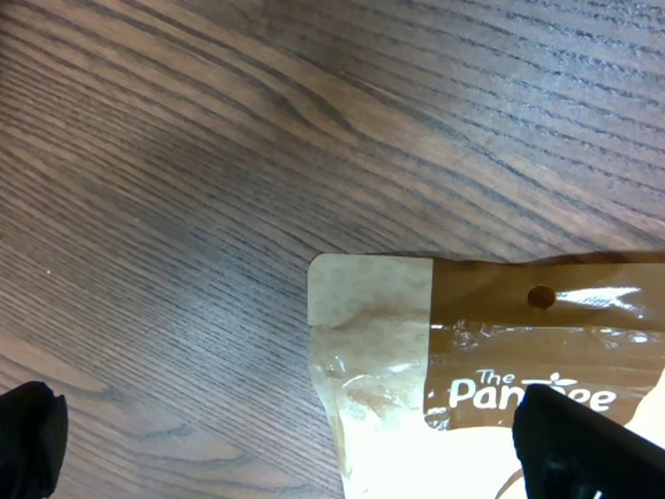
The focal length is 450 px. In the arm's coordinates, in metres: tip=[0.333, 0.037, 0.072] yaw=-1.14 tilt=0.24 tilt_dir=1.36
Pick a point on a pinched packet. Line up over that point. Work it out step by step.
Pinched packet: at (441, 333)
Where the gripper would land: (311, 276)
Error right in the image ≈ 0.046 m
Error up in the image ≈ -0.011 m
Image right, in the arm's axes = (cos(yaw), sin(yaw)) = (cos(-1.14), sin(-1.14)) = (0.418, -0.909)
Image up, in the arm's axes = (-sin(yaw), cos(yaw)) = (0.909, 0.418)
Move = error right × image right + error up × image up = 0.046 × (0.418, -0.909) + (-0.011) × (0.909, 0.418) = (0.009, -0.046) m
Goal = tip + move = (0.333, 0.037) + (0.009, -0.046) = (0.342, -0.009) m
Distance to move = √(0.009² + (-0.046)²) = 0.047 m
Lined up already (within 0.02 m)? 0.047 ≥ 0.02, so no
